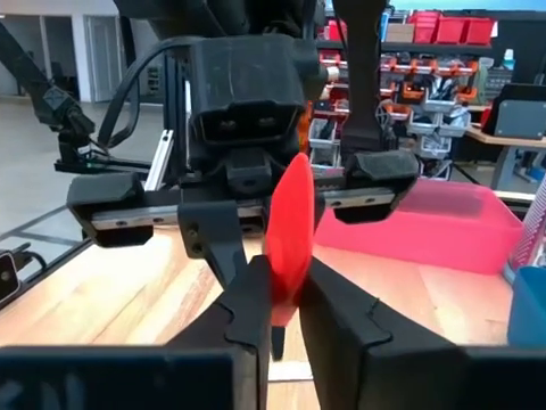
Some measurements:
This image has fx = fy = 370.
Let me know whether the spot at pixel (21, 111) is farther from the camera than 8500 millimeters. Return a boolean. false
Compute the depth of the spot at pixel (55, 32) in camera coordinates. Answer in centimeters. I'd estimate 432.9 centimeters.
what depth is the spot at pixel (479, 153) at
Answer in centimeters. Somewhere near 239.5 centimeters.
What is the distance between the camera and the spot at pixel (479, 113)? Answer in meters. The depth is 2.052 meters.
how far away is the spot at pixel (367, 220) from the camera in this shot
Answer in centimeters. It's about 24.0 centimeters away.
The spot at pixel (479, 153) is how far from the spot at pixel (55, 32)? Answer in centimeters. About 478.2 centimeters apart.
